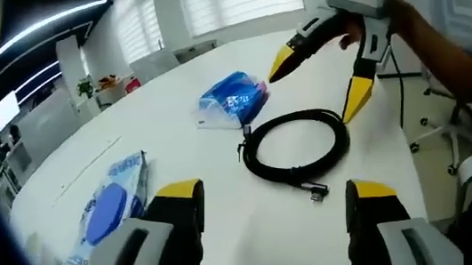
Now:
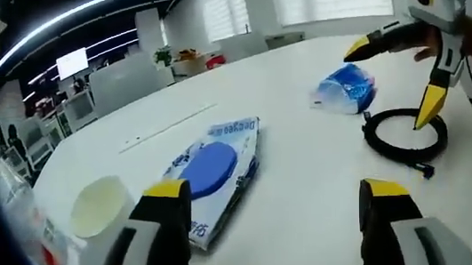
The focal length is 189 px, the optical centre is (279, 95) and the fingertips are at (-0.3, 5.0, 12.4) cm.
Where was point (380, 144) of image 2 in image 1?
[259, 167]
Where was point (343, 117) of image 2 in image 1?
[227, 135]
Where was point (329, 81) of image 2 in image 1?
[206, 99]
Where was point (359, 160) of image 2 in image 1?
[238, 186]
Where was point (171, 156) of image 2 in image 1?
[83, 203]
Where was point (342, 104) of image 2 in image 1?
[224, 120]
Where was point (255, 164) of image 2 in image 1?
[140, 203]
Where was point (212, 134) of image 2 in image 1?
[111, 175]
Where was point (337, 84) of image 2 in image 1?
[214, 101]
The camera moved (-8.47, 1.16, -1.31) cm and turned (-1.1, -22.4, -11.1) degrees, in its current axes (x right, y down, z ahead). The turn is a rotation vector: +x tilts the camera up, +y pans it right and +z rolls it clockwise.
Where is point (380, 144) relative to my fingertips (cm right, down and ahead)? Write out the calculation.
In image 1: (259, 167)
Lens distortion: too large to triangulate
Depth by eye ≈ 19.4 cm
Right of the camera ≈ 12.0 cm
Down from the camera ≈ 5.8 cm
From the fingertips = (right, down, depth) − fingertips = (12.0, 5.8, 19.4) − (-0.3, 5.0, 12.4) = (12.3, 0.8, 7.0) cm
Between the fingers? no
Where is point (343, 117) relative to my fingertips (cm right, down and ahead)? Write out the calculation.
In image 1: (227, 135)
Lens distortion: too large to triangulate
Depth by eye ≈ 29.8 cm
Right of the camera ≈ 10.7 cm
Down from the camera ≈ 3.7 cm
From the fingertips = (right, down, depth) − fingertips = (10.7, 3.7, 29.8) − (-0.3, 5.0, 12.4) = (11.0, -1.3, 17.4) cm
Between the fingers? no
